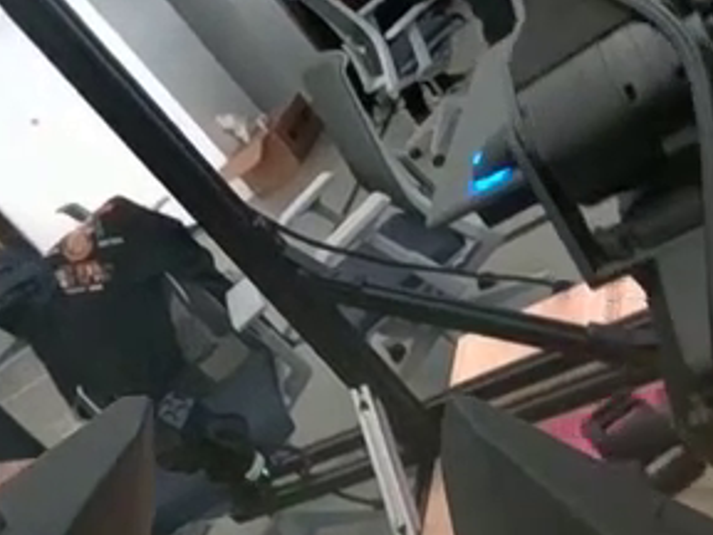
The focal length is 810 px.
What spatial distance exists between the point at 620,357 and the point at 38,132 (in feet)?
14.667

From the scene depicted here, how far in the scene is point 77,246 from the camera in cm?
198.3

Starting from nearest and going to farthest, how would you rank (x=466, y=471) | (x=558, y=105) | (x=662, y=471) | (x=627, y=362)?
(x=466, y=471) → (x=558, y=105) → (x=662, y=471) → (x=627, y=362)

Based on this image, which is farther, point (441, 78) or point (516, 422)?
point (441, 78)

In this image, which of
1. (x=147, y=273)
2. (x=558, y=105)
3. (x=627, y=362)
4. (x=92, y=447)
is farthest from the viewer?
(x=147, y=273)

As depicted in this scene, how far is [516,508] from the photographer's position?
89 mm

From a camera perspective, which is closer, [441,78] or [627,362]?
[627,362]

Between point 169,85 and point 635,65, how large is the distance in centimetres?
525.0

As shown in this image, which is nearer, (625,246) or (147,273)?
(625,246)

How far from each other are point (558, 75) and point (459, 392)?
0.546 metres

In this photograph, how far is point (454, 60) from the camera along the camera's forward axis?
381.4 centimetres

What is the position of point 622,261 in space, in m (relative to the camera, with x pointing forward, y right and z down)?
(0.331, 0.100, -0.002)

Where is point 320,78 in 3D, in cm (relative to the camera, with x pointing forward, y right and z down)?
(242.5, -11.8, -56.1)

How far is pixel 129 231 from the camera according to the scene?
2.075 meters

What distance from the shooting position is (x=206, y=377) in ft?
6.594

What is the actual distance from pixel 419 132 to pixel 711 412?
11.671ft

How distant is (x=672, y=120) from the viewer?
307mm

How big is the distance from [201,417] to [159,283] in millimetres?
1173

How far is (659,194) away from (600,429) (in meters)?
0.150

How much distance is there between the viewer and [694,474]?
40.0 centimetres

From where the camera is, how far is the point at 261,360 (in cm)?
205.8

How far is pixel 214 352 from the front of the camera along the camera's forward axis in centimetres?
202.0

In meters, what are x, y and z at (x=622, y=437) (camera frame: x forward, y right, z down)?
(0.418, 0.128, 0.084)
